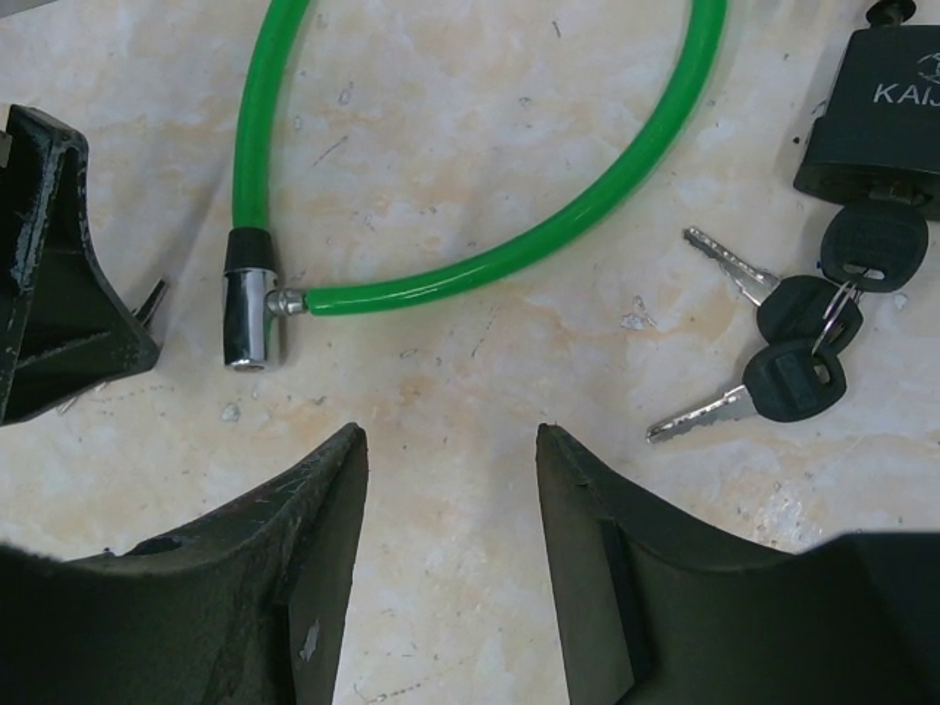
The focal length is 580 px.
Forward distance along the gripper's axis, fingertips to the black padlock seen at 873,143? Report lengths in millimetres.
75 millimetres.
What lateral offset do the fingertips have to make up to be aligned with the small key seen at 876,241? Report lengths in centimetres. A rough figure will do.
Right: 13 centimetres.
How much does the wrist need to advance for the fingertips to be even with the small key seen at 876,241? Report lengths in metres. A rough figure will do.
0.06 metres.
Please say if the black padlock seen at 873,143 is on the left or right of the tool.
Right.
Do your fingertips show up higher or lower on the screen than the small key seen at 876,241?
Lower.
